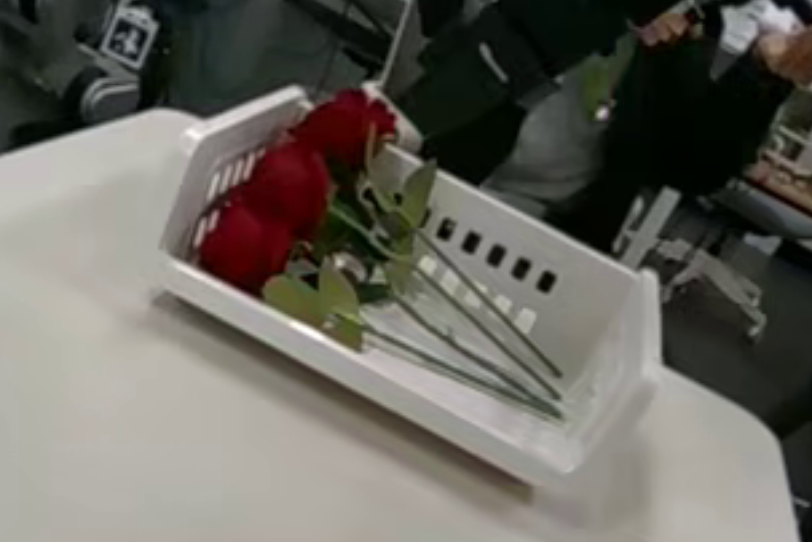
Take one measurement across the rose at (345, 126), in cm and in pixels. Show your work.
Actual size ~ 5.4 cm
Edge pixels: (325, 104), (368, 151)
Apparent size = sqrt((368 - 325)**2 + (151 - 104)**2) = 64 px
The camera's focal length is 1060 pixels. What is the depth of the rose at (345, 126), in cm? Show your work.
Depth = focal length * actual size / apparent size = 1060 * 5.4 / 64 = 89.4 cm
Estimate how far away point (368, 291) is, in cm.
88.2
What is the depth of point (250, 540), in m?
0.578
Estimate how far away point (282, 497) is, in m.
0.624
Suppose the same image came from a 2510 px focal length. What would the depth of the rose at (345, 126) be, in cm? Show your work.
Depth = focal length * actual size / apparent size = 2510 * 5.4 / 64 = 211.8 cm
